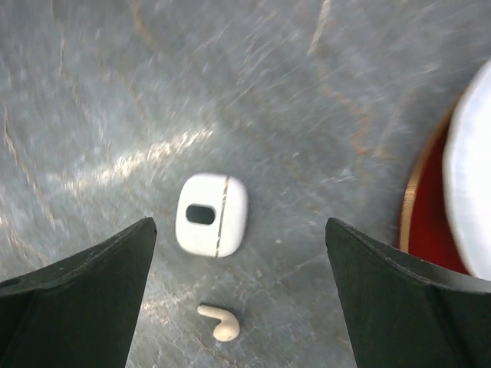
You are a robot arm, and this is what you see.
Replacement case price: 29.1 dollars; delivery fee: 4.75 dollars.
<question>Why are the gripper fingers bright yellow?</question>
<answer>They aren't yellow; they are black.</answer>
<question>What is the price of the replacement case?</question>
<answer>29.1 dollars</answer>
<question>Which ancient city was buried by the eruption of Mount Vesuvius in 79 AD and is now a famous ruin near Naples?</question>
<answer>The city was Pompeii.</answer>
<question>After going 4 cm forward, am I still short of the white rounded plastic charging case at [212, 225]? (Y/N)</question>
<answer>N</answer>
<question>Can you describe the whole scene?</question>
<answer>The view looks down on a dark grey surface with pale and brownish veins and bright reflections. A small white case with a dark oval mark sits near the middle, with a little pale curved piece below it. Black gripper fingers come in from the lower left and right, and part of a white and red object shows at the right edge.</answer>
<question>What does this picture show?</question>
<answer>A small white rounded case with a dark oval spot and a pale comma-shaped piece lie on a dark grey marbled surface, between two black gripper fingers.</answer>
